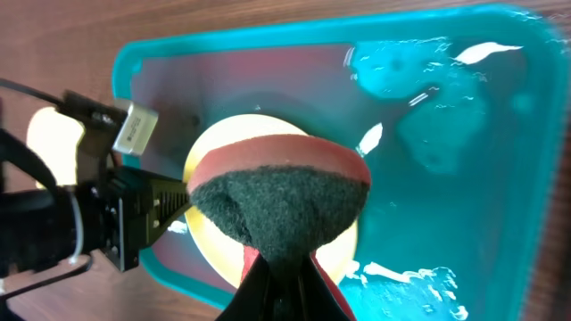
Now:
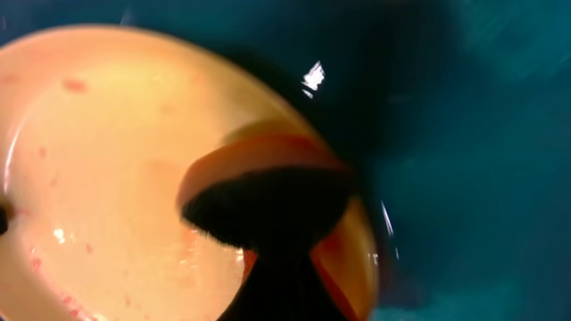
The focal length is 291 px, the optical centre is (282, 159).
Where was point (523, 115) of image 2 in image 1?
[440, 191]
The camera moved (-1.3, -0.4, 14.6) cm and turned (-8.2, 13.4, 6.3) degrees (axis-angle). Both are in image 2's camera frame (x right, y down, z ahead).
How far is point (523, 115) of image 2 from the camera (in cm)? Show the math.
Match in image 1: (440, 191)
Lens distortion: small
Without the rotation = (440, 191) rotated by (8.2, -13.4, -6.3) degrees = (360, 136)
Disparity in x = 360 − 523 = -163 px
Pixels from centre = 360 − 282 = 78 px
Depth = (focal length × move right − pixels from centre × move ahead) / disparity = (291 × (-1.3) − 78 × 14.6) / (-163) = (-378.3 − 1138.8) / (-163) = -1517.1 / (-163) = 9.3 cm
